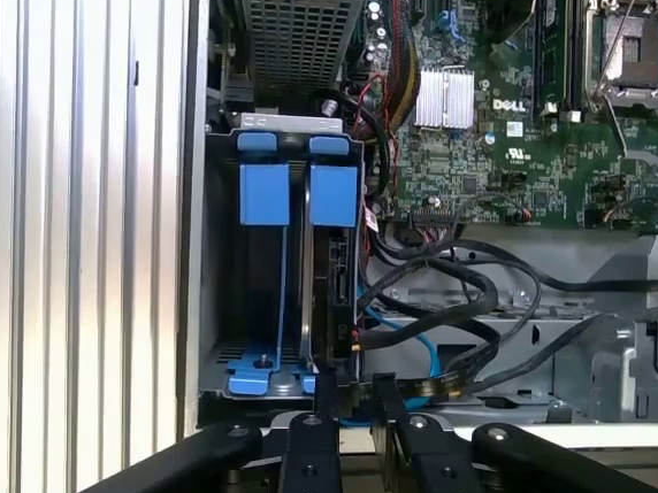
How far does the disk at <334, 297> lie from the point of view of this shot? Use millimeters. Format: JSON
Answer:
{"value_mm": 205}
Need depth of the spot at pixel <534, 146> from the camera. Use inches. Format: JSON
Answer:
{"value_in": 14.0}
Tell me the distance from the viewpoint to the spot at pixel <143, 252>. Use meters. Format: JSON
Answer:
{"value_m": 0.337}
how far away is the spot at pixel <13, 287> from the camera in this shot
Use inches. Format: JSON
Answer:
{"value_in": 12.7}
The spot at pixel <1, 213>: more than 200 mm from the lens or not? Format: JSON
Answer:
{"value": true}
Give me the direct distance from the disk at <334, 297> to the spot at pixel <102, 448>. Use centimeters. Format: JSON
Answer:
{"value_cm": 24.6}
